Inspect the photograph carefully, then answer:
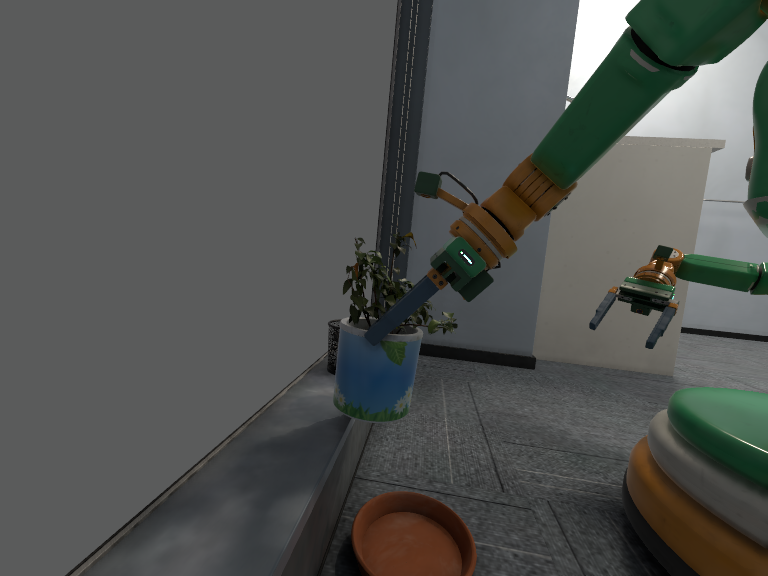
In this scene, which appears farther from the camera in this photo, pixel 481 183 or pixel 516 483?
pixel 481 183

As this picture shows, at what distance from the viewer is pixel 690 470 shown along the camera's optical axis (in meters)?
0.379

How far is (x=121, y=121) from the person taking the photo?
0.720 feet

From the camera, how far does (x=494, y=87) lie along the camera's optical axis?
46.36 inches

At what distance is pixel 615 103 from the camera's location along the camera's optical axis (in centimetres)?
22.9

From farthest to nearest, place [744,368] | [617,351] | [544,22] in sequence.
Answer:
[744,368]
[617,351]
[544,22]

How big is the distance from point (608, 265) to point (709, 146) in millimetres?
550

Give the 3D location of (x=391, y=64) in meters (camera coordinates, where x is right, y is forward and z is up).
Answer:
(0.027, 1.201, 0.816)

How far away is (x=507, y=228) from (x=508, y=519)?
0.424m

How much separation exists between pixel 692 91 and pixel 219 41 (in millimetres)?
3456

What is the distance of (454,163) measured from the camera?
1.215 meters

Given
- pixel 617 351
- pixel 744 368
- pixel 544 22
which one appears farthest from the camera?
pixel 744 368

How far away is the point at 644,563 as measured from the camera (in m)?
0.421

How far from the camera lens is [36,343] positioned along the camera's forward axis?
184 millimetres

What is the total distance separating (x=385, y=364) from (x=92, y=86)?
0.330m

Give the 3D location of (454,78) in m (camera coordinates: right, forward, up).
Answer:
(0.256, 1.194, 0.760)

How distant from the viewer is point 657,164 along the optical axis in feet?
4.118

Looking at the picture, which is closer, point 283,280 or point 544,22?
point 283,280

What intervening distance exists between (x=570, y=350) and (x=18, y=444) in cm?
152.4

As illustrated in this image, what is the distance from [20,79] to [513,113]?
1305 mm

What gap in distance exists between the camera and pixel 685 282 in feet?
4.172

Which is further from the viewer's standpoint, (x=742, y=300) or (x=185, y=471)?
(x=742, y=300)

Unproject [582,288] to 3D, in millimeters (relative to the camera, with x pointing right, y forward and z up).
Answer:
(799, 1324, -2)
